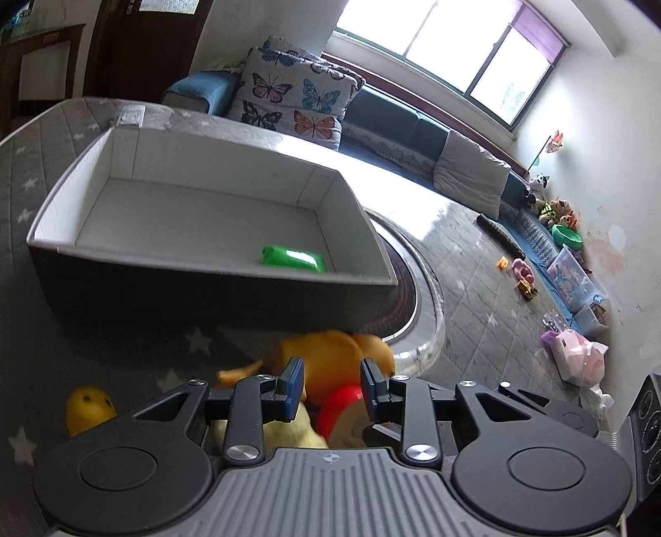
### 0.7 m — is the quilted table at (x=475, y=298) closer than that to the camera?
Yes.

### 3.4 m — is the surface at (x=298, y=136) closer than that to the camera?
Yes.

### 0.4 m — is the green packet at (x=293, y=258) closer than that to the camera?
Yes.

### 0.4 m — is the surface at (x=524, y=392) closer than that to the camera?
Yes.

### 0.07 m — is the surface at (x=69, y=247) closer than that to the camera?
No.

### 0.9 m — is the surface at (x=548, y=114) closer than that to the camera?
No.

